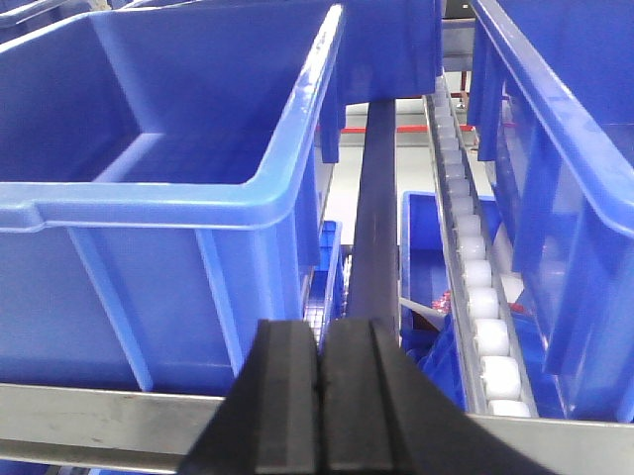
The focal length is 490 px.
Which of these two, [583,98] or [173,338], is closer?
[173,338]

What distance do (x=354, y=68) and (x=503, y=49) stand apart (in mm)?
307

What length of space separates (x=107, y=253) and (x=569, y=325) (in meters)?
0.275

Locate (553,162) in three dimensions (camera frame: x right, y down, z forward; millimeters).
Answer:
(157, -38, 324)

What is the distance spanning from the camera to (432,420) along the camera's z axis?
76 millimetres

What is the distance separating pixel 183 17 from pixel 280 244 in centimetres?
46.9

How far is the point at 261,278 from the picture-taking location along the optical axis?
27.2cm

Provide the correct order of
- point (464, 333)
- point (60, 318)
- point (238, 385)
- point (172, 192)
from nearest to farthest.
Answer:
1. point (238, 385)
2. point (172, 192)
3. point (60, 318)
4. point (464, 333)

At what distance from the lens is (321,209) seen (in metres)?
0.468

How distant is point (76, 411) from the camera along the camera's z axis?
1.084 feet

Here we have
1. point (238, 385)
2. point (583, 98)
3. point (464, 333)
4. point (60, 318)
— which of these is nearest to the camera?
point (238, 385)

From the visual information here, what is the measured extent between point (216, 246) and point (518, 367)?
0.791 ft

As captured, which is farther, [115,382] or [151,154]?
[151,154]

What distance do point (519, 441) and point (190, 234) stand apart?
227mm

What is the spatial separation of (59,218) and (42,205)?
10 mm

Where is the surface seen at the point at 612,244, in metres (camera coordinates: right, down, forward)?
(0.147, 0.012, 0.243)

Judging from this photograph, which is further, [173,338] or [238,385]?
[173,338]

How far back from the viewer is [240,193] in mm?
231

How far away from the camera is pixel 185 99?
698mm

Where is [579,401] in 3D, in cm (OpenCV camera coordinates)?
(15.8, 10.8, 29.5)

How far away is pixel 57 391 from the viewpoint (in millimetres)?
321

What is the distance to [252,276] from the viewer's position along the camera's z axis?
271 mm

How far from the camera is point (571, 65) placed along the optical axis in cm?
60.3
